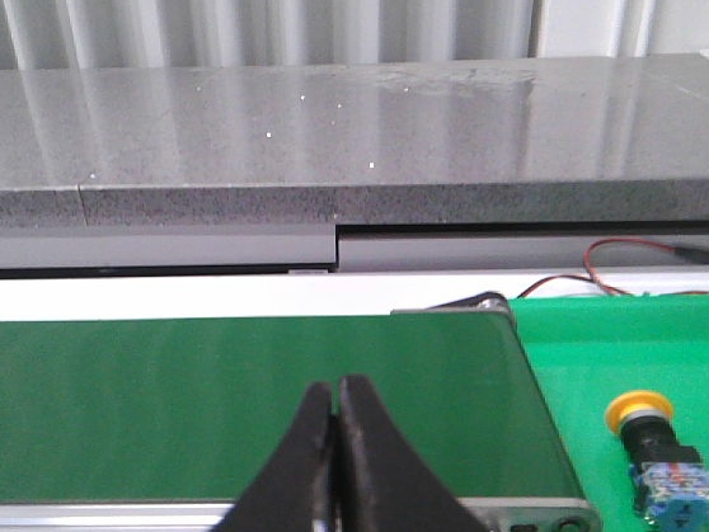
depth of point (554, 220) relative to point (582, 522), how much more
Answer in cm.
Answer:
28.7 centimetres
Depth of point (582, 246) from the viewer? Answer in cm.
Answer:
59.0 centimetres
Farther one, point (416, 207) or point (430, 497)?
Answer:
point (416, 207)
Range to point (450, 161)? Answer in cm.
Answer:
59.4 centimetres
